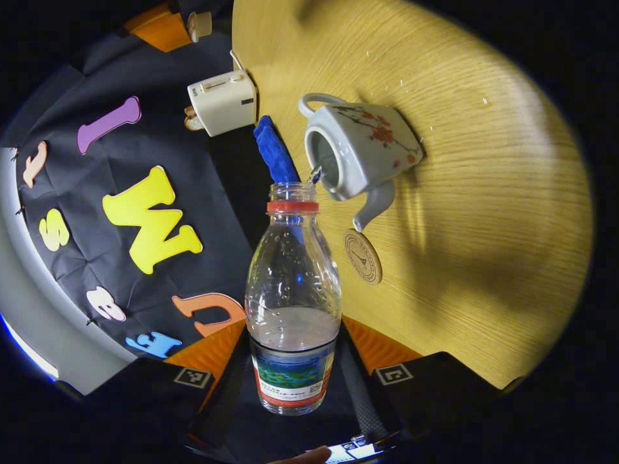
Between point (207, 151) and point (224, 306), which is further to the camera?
point (224, 306)

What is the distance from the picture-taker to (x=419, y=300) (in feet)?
0.669

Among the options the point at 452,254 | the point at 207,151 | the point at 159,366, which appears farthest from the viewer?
the point at 207,151

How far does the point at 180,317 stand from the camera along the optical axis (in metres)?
0.631

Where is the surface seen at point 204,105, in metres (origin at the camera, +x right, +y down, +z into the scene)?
(-0.229, -0.327, 0.329)

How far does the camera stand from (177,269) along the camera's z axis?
58.4 cm

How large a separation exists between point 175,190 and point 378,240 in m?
0.595

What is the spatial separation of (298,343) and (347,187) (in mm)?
105

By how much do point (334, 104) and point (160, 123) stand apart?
2.281 feet

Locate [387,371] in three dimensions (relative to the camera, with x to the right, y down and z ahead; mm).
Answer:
(35, 67, 63)

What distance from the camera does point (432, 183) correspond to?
5.30 inches

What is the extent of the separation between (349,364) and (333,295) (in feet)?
0.148

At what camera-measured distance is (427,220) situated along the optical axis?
15.8 cm

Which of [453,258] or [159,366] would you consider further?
[453,258]

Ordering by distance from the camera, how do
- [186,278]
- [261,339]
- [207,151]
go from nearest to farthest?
[261,339] < [207,151] < [186,278]

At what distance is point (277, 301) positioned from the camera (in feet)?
0.315

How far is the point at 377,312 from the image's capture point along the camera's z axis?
328mm

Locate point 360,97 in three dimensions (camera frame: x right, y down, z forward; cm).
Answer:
(5.2, -14.7, 15.3)

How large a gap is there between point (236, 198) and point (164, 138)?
35.7cm

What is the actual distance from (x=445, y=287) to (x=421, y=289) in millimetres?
42

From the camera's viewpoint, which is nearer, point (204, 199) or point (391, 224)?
point (391, 224)

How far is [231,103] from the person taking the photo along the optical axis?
357 mm

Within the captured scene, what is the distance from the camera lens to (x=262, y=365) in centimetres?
9.6
